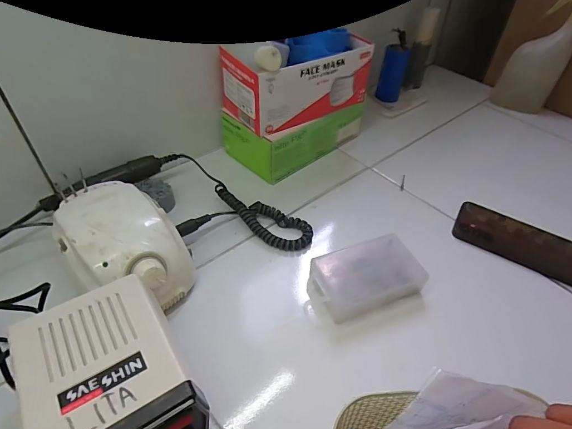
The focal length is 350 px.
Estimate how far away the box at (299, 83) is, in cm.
51.0
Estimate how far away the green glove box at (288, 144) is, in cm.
57.4
